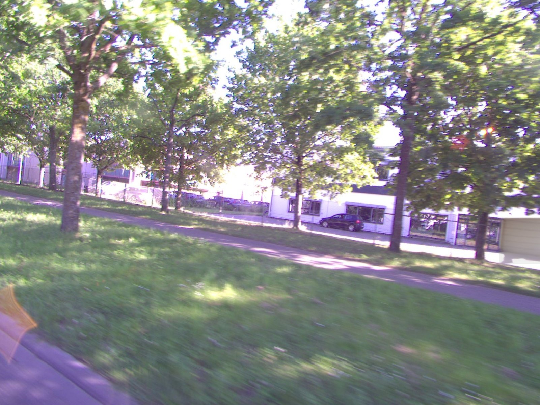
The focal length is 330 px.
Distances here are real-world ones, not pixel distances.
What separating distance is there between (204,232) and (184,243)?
3731mm

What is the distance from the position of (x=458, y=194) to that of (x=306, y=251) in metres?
8.17

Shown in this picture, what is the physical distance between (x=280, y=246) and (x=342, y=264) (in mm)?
2614

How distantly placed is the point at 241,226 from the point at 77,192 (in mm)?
8940

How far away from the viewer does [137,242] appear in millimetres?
8289

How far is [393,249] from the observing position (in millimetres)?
11127

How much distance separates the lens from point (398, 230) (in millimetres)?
11105

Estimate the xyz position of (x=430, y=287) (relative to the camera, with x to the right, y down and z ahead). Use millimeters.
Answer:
(3472, 1774, 6987)

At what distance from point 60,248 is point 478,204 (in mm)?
13671

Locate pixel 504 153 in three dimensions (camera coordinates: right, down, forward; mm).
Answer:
(7177, -1450, 9886)

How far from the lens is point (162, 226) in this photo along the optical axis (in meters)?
12.9

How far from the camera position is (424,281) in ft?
24.9

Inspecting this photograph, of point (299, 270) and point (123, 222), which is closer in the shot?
point (299, 270)

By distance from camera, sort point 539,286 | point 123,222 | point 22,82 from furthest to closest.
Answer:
1. point 22,82
2. point 123,222
3. point 539,286

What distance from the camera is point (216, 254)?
781 centimetres

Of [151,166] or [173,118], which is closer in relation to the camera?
[173,118]

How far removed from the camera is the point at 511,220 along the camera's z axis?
2475cm

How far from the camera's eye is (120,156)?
26942mm

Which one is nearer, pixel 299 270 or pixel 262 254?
pixel 299 270

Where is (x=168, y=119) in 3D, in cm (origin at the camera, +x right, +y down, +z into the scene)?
(-623, -493, 2116)

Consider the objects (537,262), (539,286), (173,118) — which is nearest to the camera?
(539,286)

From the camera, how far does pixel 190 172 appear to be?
26.6 metres

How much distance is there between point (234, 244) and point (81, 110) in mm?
5162
